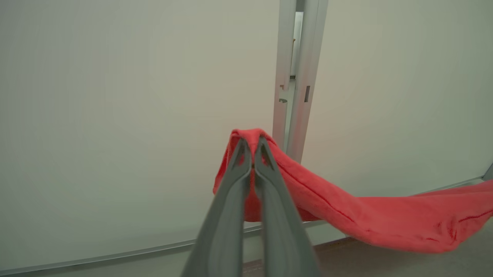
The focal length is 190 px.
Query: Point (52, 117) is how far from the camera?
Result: Approximately 322 mm.
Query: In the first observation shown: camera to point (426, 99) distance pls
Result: Approximately 441 mm.
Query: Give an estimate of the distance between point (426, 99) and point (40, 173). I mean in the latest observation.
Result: Approximately 888 mm.
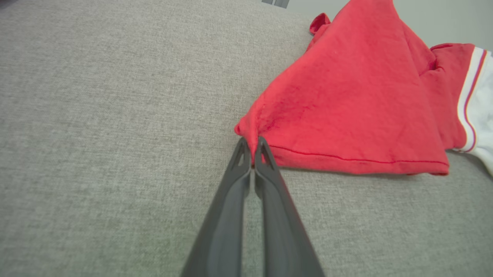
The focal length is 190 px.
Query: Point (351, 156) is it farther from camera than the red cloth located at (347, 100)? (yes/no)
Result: No.
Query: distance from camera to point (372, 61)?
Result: Approximately 171 mm.
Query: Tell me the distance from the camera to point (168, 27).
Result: Approximately 170 mm.
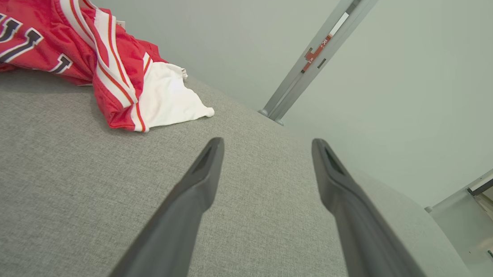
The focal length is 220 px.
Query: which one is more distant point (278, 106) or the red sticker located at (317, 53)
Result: Point (278, 106).
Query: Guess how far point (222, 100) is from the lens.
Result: Approximately 418 mm.
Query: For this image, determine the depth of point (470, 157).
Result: Approximately 830 mm.
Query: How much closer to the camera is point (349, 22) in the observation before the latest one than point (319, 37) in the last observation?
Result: 452 mm.
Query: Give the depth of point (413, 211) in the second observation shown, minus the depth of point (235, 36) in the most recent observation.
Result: -526 mm.
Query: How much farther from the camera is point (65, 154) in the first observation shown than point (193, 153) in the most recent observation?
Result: 84 mm.
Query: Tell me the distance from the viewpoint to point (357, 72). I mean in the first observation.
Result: Approximately 377 mm.
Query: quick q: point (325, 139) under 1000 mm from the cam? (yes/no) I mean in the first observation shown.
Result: Yes.
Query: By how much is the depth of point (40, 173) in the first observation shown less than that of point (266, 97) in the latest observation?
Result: 397 mm.
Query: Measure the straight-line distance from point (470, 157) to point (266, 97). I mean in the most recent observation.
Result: Approximately 906 mm.
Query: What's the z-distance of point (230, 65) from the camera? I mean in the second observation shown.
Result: Approximately 159 mm.
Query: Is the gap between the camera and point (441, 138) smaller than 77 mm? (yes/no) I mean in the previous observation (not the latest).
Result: No.
